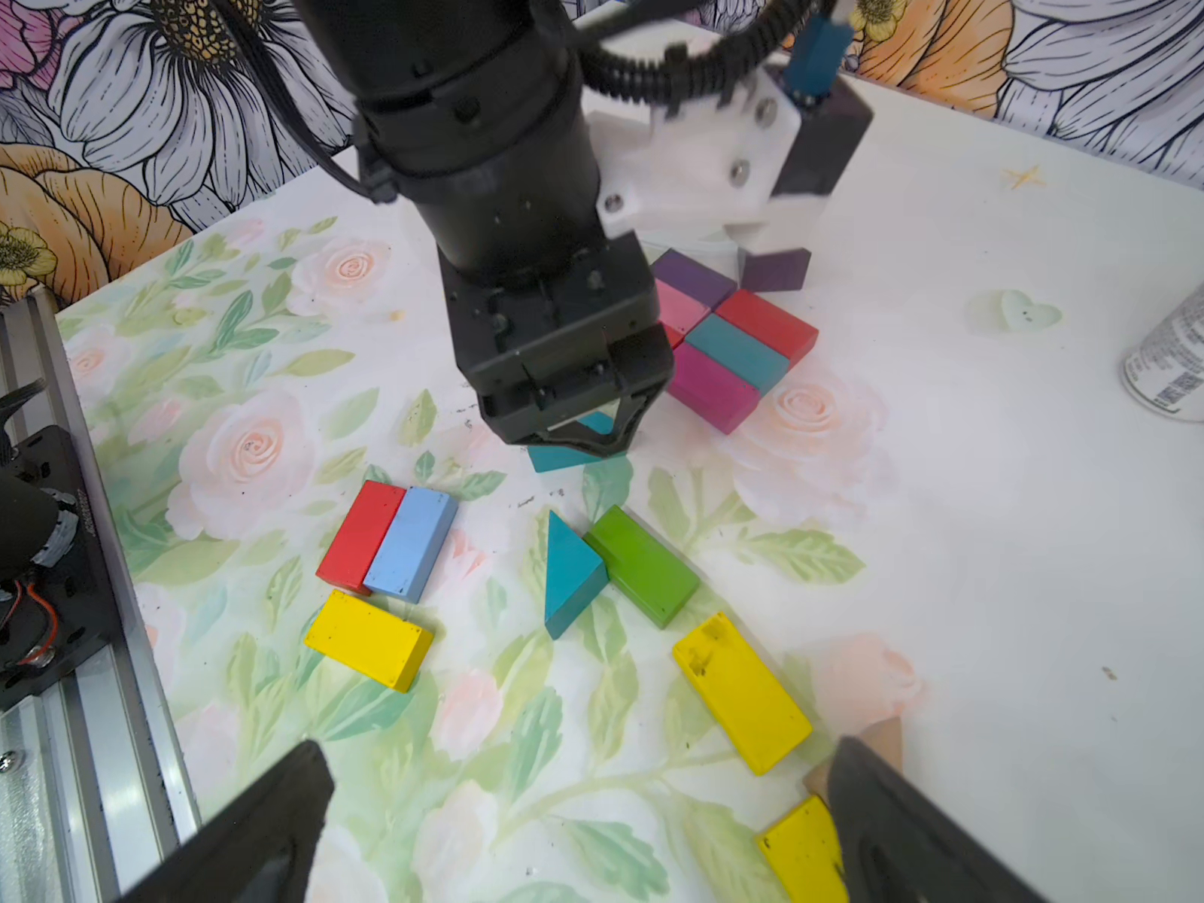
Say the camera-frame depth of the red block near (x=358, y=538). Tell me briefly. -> Roughly 28.5 cm from the viewpoint.
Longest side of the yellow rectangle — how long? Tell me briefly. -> My estimate is 6.2 cm.
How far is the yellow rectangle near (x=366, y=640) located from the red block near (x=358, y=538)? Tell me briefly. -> I get 5.4 cm.
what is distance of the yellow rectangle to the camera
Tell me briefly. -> Somewhere near 25.9 cm.
